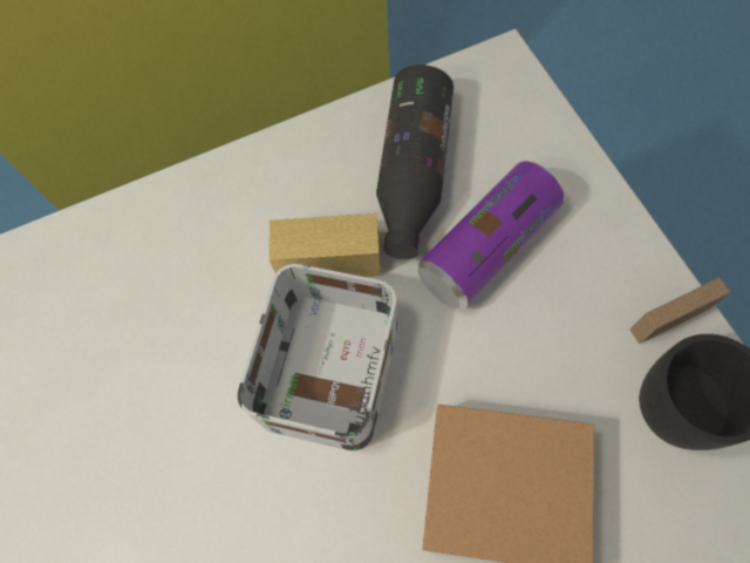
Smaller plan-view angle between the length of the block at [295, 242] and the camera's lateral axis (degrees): 3 deg
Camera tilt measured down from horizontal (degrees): 67 deg
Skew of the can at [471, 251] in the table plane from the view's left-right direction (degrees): 46 deg
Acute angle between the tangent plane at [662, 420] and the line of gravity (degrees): 2 deg
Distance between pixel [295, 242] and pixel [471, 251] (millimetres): 141 millimeters
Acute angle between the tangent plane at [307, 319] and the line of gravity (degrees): 90 deg
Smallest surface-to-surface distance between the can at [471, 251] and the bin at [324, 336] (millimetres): 36 millimeters
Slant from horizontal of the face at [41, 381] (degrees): 0 deg
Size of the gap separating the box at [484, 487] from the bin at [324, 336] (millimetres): 44 millimeters
